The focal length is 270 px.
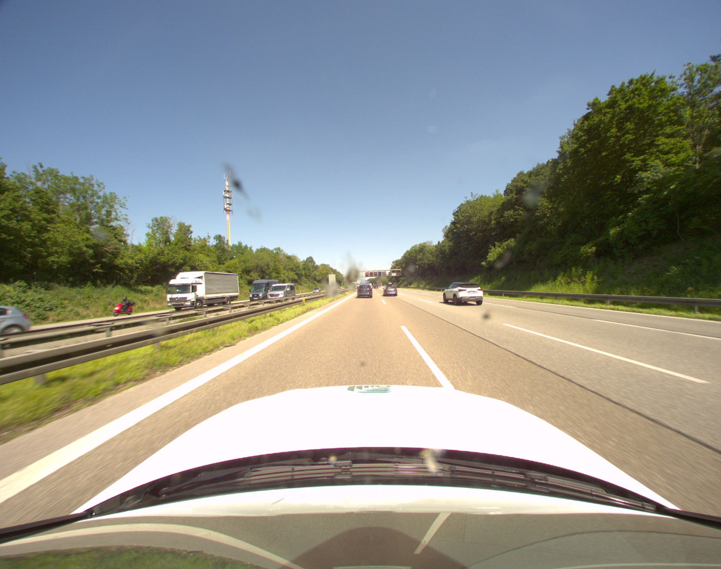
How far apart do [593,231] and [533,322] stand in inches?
957

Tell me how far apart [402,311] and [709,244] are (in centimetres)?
1818

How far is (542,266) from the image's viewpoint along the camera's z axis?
100 feet

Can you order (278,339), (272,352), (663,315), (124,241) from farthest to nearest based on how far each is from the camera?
(124,241), (663,315), (278,339), (272,352)

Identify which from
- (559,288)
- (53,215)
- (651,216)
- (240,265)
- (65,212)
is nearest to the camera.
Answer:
(651,216)

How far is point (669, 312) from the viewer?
1160cm

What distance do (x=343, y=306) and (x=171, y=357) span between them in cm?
1474

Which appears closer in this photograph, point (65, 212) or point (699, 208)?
point (699, 208)

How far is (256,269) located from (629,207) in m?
72.6

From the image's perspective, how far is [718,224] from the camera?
59.8 feet

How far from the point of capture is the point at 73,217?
30.1 meters

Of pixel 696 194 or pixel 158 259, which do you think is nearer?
pixel 696 194

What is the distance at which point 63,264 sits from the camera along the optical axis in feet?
92.0

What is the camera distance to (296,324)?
10.7 metres

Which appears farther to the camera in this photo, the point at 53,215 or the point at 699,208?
the point at 53,215

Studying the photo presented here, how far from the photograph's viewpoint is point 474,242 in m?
50.0

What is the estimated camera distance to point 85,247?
29.4 metres

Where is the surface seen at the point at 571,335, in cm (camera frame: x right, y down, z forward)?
(578, 145, 758)

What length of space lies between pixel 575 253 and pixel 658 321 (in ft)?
62.5

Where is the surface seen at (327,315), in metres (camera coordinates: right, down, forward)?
(-1.93, 1.65, 13.66)

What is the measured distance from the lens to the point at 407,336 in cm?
778

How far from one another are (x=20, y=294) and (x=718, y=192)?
49.3 m

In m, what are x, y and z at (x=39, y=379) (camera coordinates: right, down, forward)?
(-4.61, 1.34, 3.81)
